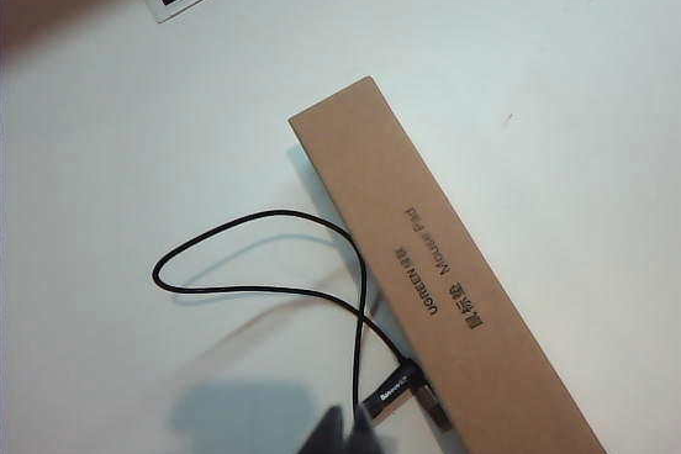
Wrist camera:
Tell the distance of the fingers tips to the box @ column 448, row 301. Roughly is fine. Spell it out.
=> twenty-five centimetres
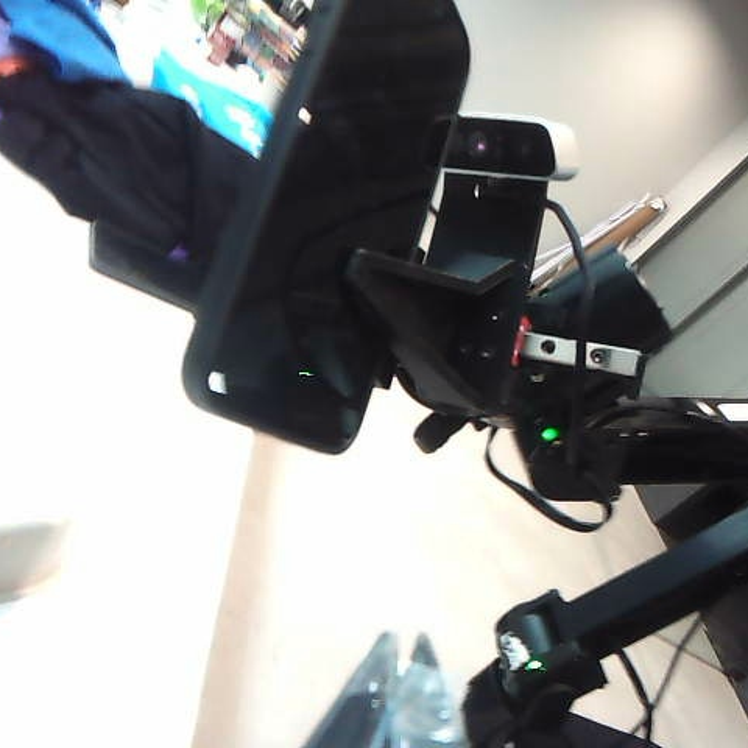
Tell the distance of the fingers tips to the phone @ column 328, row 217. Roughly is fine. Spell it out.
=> sixteen centimetres
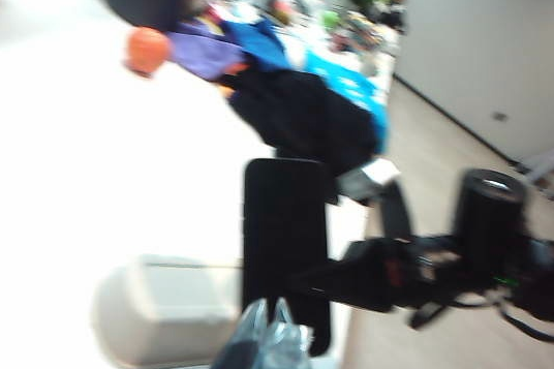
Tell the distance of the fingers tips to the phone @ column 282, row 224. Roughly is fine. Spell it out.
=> thirty-two centimetres
